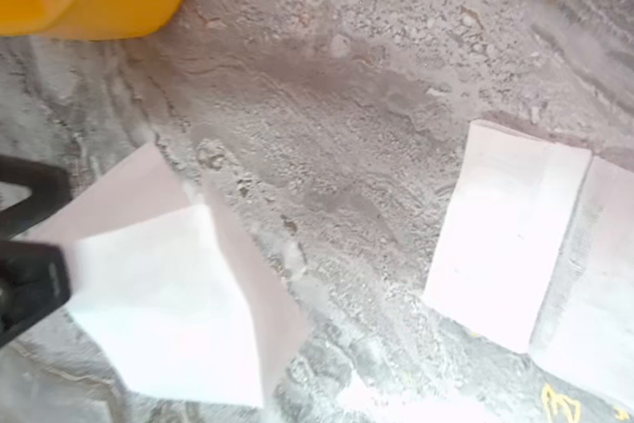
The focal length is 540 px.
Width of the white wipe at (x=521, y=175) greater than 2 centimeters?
Yes.
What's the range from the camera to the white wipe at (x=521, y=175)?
20.5 centimeters.
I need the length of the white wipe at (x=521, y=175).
7.4 centimeters.
